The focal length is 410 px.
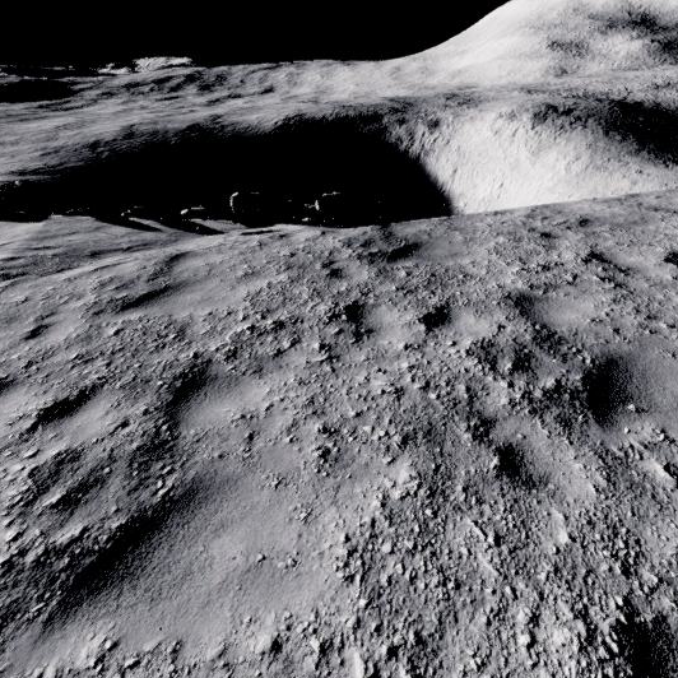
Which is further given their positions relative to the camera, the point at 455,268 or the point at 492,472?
the point at 455,268

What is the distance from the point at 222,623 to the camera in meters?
2.28

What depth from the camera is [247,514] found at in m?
2.86

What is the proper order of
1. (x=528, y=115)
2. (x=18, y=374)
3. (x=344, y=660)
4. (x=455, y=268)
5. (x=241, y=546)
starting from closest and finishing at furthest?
(x=344, y=660), (x=241, y=546), (x=18, y=374), (x=455, y=268), (x=528, y=115)

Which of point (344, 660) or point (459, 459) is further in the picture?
point (459, 459)

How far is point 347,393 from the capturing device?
3919mm

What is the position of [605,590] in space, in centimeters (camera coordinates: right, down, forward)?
(154, 145, 230)

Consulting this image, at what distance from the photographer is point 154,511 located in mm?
2929

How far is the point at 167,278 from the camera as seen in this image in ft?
21.7

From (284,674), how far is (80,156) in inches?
3432

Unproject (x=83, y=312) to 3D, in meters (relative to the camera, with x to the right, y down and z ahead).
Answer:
(-3.55, -0.35, 5.73)

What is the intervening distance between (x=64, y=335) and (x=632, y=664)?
614 cm

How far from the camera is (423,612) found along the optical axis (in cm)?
226

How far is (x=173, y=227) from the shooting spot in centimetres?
1191

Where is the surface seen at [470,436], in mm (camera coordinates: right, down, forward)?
(1098, 814, 3357)

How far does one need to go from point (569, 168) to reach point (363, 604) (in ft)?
247

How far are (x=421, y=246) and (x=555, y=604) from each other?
5985mm

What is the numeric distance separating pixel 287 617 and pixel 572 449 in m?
2.42

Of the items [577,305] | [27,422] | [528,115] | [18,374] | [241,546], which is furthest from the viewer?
[528,115]

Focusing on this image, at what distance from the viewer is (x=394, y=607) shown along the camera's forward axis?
7.53 feet

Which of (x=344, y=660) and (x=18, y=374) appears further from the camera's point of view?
(x=18, y=374)

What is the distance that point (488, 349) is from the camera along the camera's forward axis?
4395 mm

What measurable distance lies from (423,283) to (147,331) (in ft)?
12.5
